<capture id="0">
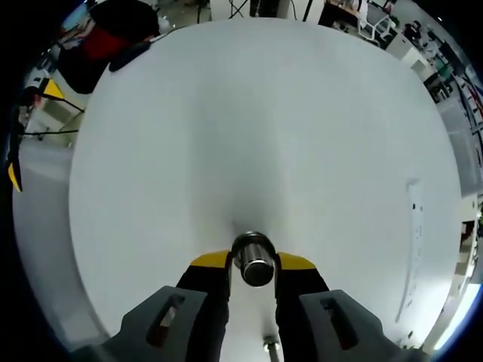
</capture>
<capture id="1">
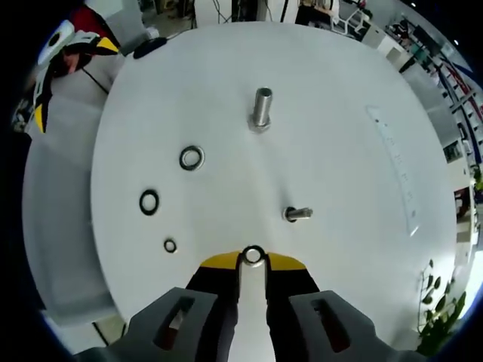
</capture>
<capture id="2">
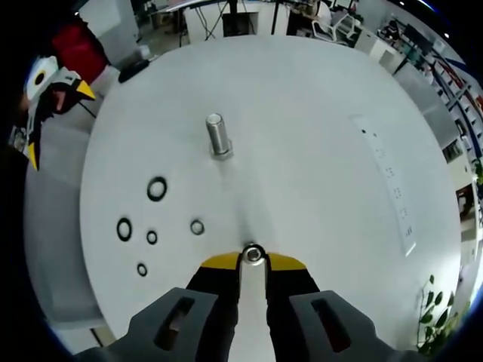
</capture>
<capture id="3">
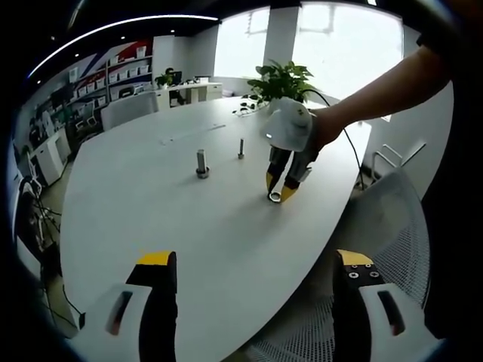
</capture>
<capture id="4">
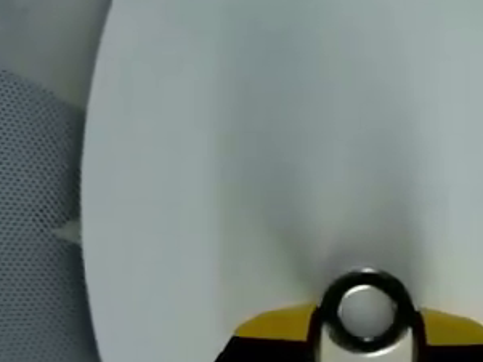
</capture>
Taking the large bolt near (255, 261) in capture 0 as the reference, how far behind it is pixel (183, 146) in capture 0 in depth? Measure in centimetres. Depth difference is 7.6 cm.
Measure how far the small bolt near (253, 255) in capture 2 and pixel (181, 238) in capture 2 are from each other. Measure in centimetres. They're about 10.4 cm apart.
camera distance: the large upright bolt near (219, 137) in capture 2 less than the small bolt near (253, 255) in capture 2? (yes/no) no
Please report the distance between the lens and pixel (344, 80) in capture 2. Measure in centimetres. The camera is 29.5 cm from pixel (344, 80) in capture 2.
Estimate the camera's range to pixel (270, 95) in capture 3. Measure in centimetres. Depth: 79.7 cm.
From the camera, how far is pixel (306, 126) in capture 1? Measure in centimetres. The depth is 22.0 cm.
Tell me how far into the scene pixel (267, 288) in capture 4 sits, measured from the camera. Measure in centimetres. Looks like 12.9 cm.
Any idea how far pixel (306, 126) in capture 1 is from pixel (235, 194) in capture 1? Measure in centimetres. It's about 14.7 cm.
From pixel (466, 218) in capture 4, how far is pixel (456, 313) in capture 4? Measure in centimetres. About 3.7 cm apart.
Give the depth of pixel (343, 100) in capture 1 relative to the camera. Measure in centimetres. It's roughly 24.3 cm from the lens.
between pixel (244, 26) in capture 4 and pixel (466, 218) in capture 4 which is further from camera The more distant is pixel (244, 26) in capture 4.
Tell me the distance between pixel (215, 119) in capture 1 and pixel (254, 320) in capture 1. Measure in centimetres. I get 28.4 cm.
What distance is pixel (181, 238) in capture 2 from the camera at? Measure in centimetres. It's 17.5 cm away.
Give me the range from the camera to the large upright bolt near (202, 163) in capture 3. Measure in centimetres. Its depth is about 35.1 cm.
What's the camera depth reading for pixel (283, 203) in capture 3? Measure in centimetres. That's 32.6 cm.
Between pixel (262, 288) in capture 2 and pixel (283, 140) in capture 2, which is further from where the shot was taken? Pixel (283, 140) in capture 2 is more distant.
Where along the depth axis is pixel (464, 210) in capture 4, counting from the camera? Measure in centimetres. 10.6 cm.
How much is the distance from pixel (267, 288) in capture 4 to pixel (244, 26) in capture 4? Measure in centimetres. Just about 11.9 cm.
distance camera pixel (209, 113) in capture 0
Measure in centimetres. I'd say 16.5 cm.
